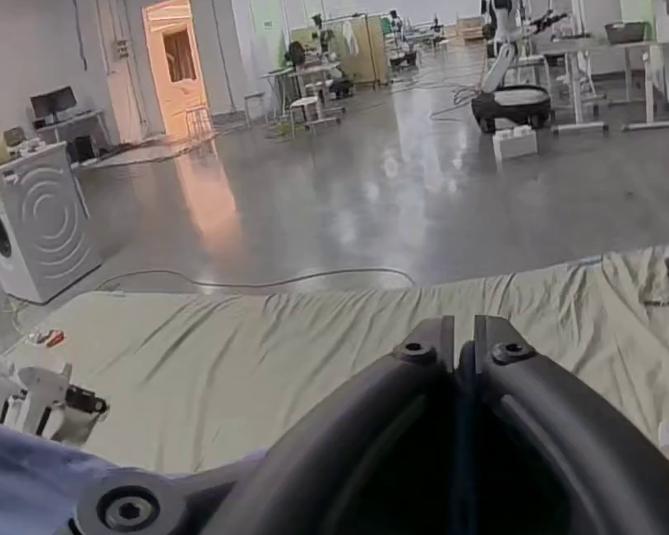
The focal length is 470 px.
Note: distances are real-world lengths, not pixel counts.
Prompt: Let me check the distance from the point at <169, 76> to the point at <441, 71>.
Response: 457 cm.

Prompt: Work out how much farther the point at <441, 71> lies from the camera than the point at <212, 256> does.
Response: 328 cm.

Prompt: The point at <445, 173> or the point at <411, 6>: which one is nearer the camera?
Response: The point at <445, 173>.

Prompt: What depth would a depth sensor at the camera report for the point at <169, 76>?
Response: 730 cm.

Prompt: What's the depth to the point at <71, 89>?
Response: 673 cm.

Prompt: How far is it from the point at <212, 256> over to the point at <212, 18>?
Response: 528 cm.

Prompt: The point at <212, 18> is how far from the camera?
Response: 657 cm.

